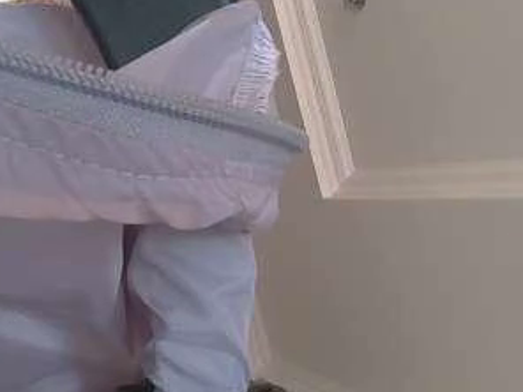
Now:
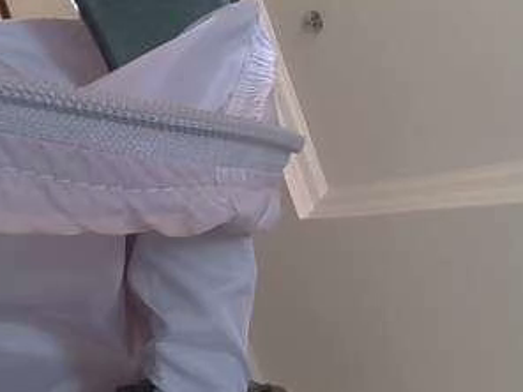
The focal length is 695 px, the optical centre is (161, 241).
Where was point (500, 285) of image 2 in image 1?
[517, 280]
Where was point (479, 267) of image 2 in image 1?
[498, 261]
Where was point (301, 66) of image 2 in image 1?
[339, 44]
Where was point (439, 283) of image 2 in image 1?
[455, 274]
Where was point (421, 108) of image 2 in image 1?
[456, 96]
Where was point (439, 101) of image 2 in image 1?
[475, 90]
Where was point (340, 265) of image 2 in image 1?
[358, 248]
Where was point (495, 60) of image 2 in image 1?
out of view
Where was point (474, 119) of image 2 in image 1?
[509, 111]
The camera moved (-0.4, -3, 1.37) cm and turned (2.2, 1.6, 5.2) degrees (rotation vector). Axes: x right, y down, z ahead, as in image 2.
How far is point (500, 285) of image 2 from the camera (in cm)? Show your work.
In image 1: (517, 280)
Lens distortion: small
Without the rotation = (517, 280) rotated by (-2.2, -1.6, -5.2) degrees = (497, 275)
Parallax in y = 275 - 285 = -10 px
Pixels from centre = 275 - 241 = 34 px
Depth = (focal length × move down - pixels from centre × move ahead) / parallax = (695 × (-3) - 34 × 1.37) / (-10) = (-2085 - 46.58) / (-10) = -2131.58 / (-10) = 213.2 cm
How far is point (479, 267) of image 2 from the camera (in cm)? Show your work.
In image 1: (498, 261)
Lens distortion: small
Without the rotation = (498, 261) rotated by (-2.2, -1.6, -5.2) degrees = (476, 258)
Parallax in y = 258 - 267 = -9 px, too small to triangulate
Depth ≈ 217.8 cm
